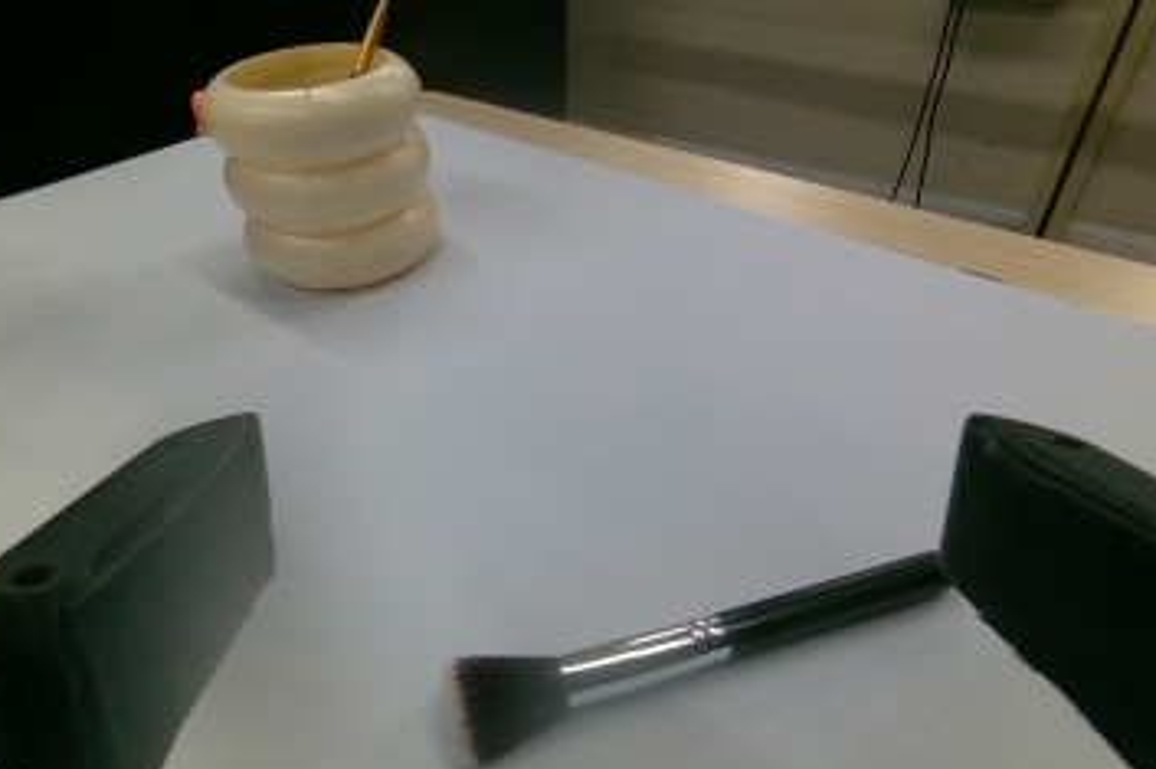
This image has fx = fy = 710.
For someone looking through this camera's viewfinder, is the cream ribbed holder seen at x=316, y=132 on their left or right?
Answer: left
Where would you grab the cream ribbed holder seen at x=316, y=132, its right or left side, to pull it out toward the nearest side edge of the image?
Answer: left
